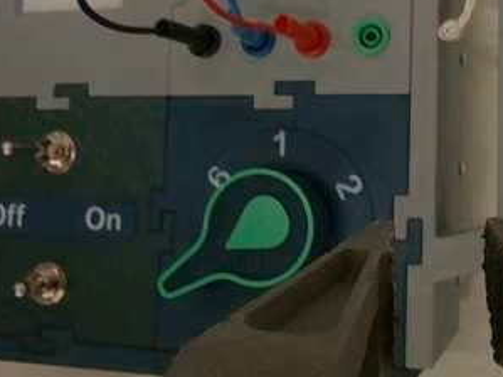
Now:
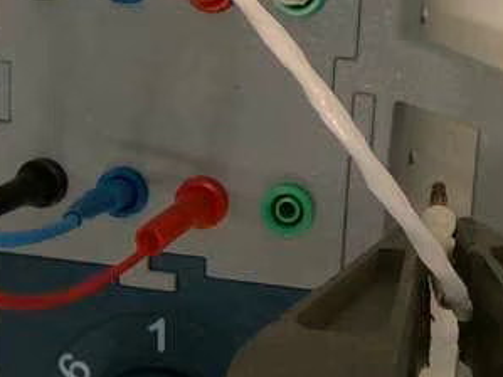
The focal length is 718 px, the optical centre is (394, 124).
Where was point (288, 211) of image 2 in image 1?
[372, 37]
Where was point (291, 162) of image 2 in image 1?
[372, 3]
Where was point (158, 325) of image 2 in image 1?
[280, 136]
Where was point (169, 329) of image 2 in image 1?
[287, 138]
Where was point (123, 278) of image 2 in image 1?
[256, 103]
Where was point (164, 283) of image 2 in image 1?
[285, 104]
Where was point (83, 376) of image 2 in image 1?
[225, 182]
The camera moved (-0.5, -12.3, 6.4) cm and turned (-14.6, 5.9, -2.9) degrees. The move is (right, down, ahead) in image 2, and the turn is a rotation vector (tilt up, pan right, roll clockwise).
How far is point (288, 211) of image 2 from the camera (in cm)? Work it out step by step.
Match in image 1: (372, 37)
Lens distortion: small
With the camera's turn undone = (372, 37) rotated by (14.6, -5.9, 2.9) degrees = (303, -164)
Disparity in y = -164 - 211 = -375 px
Pixels from centre = -164 - 124 = -288 px
Depth = (focal length × move down - pixels from centre × move ahead) / disparity = (718 × (-12.3) - (-288) × 6.4) / (-375) = (-8831.4 - (-1843.2)) / (-375) = -6988.2 / (-375) = 18.6 cm
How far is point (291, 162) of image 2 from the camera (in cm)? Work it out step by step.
Match in image 1: (372, 3)
Lens distortion: small
With the camera's turn undone = (372, 3) rotated by (14.6, -5.9, 2.9) degrees = (304, -203)
Disparity in y = -203 - 162 = -365 px
Pixels from centre = -203 - 124 = -327 px
Depth = (focal length × move down - pixels from centre × move ahead) / disparity = (718 × (-12.3) - (-327) × 6.4) / (-365) = (-8831.4 - (-2092.8)) / (-365) = -6738.6 / (-365) = 18.5 cm
